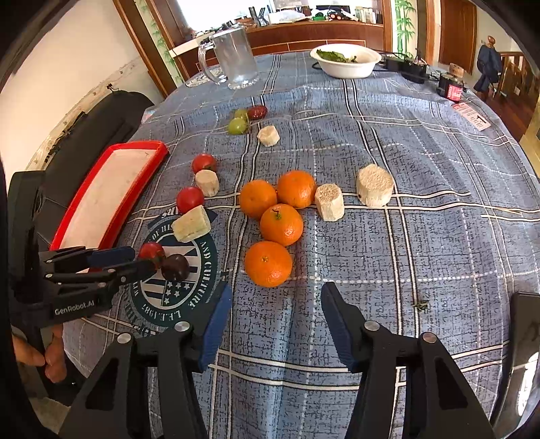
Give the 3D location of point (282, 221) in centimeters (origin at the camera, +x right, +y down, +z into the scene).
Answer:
(0.6, -0.9, 16.2)

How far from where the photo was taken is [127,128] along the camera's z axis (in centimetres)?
86.4

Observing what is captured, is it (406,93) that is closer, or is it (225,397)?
(225,397)

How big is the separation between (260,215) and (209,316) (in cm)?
11.6

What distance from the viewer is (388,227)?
169 mm

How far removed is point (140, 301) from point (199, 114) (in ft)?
1.034

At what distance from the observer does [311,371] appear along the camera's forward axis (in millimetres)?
124

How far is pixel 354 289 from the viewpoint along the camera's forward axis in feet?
0.496

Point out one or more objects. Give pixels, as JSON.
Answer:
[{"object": "black chair", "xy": [101, 118]}, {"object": "glass mug", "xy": [236, 57]}]

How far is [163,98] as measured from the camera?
1.253 meters

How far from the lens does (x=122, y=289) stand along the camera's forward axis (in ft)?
0.636

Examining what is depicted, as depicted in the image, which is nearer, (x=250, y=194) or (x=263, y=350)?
(x=263, y=350)

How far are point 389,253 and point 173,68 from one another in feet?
5.624

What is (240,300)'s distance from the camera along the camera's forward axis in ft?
0.510

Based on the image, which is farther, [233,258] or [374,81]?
[374,81]

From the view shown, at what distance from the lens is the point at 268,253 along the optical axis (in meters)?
0.150

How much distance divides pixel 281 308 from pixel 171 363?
107 millimetres

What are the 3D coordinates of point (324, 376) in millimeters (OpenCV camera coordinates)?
(36, 103, 120)
